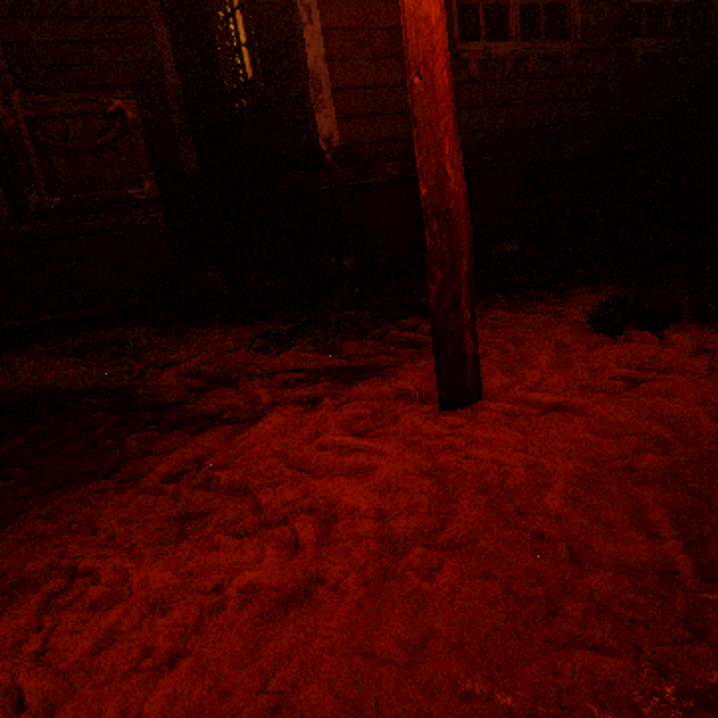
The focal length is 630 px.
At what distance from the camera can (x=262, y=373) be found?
3765 mm

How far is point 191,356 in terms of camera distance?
4335mm

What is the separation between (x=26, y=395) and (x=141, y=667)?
2.86 metres

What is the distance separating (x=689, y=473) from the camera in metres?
2.03

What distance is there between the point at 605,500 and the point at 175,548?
140 centimetres

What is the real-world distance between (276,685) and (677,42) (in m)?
7.24

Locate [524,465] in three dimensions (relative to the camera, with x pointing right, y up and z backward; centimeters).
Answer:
(62, -39, -225)

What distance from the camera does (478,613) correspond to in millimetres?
1573

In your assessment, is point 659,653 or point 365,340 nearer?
point 659,653

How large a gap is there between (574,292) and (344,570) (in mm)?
3365

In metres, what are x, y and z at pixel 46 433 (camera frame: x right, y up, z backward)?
(-1.50, -0.38, -3.37)

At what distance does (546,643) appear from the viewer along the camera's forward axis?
1.43m

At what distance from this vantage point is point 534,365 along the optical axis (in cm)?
316

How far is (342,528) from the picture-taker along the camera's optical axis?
81.4 inches

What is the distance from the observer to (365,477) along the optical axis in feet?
7.82

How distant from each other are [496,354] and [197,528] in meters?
1.90

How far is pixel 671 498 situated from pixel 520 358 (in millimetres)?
1597

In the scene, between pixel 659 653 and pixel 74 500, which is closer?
pixel 659 653

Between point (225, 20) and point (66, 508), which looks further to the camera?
point (225, 20)

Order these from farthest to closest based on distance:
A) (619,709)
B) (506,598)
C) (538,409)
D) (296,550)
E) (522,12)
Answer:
(522,12) → (538,409) → (296,550) → (506,598) → (619,709)

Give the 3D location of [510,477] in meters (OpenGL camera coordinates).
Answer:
(0.55, -0.42, -2.18)

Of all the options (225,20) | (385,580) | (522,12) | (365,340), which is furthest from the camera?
(522,12)

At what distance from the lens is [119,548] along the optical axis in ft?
7.19
